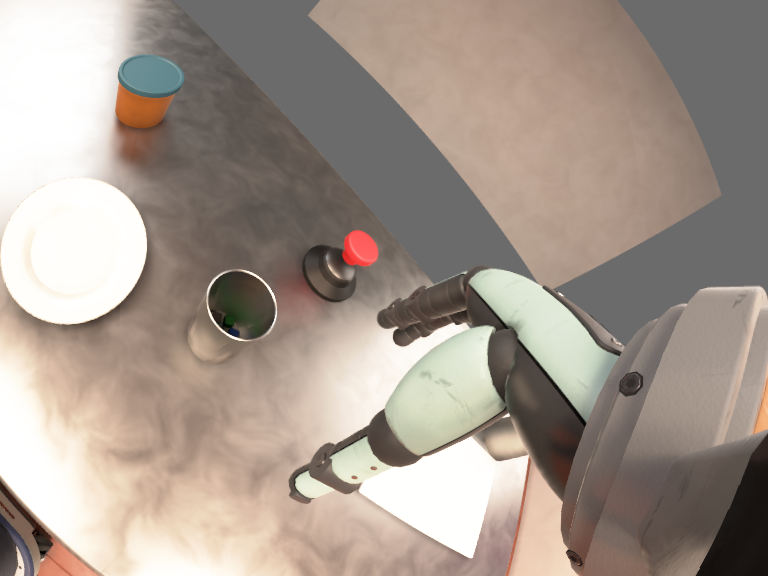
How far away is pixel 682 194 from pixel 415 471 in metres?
4.492

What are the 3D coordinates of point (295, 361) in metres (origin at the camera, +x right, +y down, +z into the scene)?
(-0.111, 0.093, 0.408)

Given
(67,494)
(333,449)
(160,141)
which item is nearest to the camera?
(333,449)

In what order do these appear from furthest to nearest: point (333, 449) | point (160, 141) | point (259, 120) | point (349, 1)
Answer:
point (349, 1)
point (259, 120)
point (160, 141)
point (333, 449)

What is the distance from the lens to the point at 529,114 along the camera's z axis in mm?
3186

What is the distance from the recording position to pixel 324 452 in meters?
0.102

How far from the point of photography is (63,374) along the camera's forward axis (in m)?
0.208

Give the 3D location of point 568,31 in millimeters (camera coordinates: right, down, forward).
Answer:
(1964, -2730, 2467)

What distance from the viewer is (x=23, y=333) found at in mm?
187

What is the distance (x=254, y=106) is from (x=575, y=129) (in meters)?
3.742

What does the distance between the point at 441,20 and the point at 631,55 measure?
216.2 cm

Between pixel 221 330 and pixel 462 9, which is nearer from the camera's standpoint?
pixel 221 330

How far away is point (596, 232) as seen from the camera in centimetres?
358.4

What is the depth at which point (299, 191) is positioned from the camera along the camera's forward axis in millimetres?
547

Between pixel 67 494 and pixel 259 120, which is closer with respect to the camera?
pixel 67 494

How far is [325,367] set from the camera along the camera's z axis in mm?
435

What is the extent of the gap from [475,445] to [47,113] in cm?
89.0

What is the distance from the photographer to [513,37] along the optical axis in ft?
9.026

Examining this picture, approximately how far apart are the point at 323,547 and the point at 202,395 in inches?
8.87

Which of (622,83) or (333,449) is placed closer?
(333,449)

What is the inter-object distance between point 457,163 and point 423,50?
144.9cm

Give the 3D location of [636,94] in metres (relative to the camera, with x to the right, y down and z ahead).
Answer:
(2.762, -2.116, 2.518)

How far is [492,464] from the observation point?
57.5 centimetres
